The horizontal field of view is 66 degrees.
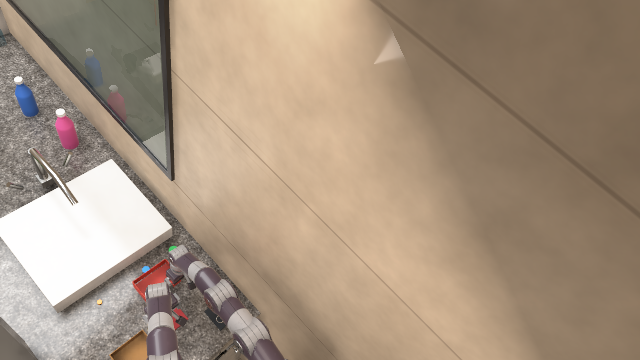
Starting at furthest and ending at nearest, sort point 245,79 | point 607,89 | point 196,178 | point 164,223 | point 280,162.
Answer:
point 164,223, point 196,178, point 280,162, point 245,79, point 607,89

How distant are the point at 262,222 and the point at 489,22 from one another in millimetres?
990

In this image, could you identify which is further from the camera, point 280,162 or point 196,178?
point 196,178

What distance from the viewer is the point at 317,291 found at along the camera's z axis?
1.463 m

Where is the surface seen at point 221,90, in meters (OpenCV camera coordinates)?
(-0.248, -0.226, 1.234)

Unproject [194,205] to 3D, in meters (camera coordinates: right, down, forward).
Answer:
(-0.472, 0.096, 1.841)

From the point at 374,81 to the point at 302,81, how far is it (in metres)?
0.193

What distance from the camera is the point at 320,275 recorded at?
1391 millimetres

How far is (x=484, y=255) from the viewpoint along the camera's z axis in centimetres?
87.4

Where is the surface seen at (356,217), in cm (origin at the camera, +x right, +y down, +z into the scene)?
(8.2, 8.5, 110.3)

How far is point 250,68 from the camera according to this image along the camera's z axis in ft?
3.572

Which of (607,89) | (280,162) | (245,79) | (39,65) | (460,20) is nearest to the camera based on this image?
(607,89)

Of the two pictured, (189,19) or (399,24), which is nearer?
(399,24)

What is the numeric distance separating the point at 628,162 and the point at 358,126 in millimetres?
456

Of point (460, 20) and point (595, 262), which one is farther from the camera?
point (595, 262)

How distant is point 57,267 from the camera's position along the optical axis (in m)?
1.800

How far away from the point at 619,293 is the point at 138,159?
5.895 feet

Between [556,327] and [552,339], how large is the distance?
0.118ft

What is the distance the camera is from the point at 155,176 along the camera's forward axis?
1993 millimetres

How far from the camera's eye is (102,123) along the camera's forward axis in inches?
83.85

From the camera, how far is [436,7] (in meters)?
0.681

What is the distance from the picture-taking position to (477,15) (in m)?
0.644

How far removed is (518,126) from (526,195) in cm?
11.7
